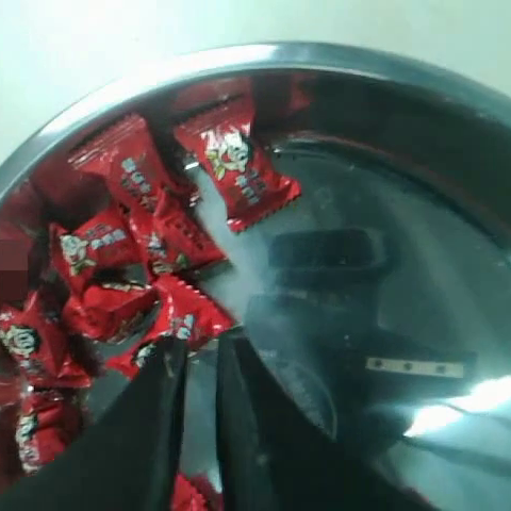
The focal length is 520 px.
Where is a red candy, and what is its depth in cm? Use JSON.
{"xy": [253, 191], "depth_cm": 17.6}
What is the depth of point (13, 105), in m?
0.22
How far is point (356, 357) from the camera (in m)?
0.18
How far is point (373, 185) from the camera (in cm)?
17.8
